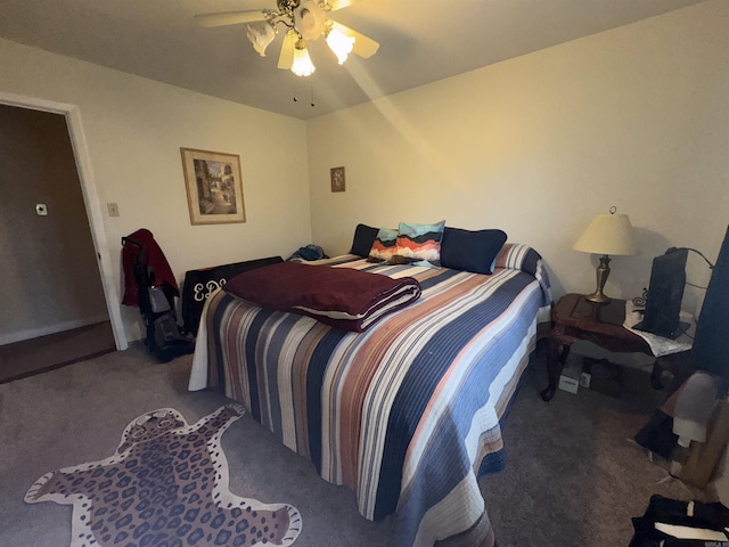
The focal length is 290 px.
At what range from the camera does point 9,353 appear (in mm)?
2584

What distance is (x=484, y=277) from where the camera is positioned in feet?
6.95

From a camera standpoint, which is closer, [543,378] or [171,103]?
[543,378]

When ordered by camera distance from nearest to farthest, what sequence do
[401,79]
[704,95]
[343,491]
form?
[343,491], [704,95], [401,79]

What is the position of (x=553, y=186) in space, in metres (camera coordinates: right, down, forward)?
(1.47, -0.68, 2.28)

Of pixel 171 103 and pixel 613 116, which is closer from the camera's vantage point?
pixel 613 116

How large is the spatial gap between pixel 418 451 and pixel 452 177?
2478 millimetres

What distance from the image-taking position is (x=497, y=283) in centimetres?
196

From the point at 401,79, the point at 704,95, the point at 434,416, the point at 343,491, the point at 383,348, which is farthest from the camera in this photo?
the point at 401,79

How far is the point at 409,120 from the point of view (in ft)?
9.71

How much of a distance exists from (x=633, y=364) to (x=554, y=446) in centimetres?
114

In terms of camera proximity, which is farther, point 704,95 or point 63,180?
point 63,180

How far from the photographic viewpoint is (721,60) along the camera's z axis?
5.46 feet

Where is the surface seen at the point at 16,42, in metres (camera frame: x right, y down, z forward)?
(-2.38, -1.58, 2.00)

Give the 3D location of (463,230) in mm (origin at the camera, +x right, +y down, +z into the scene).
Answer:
(836, -362, 2477)

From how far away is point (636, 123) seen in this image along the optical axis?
1.92 metres

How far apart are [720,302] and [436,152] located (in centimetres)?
221

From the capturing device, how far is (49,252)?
2945mm

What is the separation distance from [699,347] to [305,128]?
411cm

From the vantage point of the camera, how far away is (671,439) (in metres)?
1.43

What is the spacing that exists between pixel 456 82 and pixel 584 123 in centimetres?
112

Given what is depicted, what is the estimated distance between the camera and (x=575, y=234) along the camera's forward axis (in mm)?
2232

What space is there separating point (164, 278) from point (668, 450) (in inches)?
142
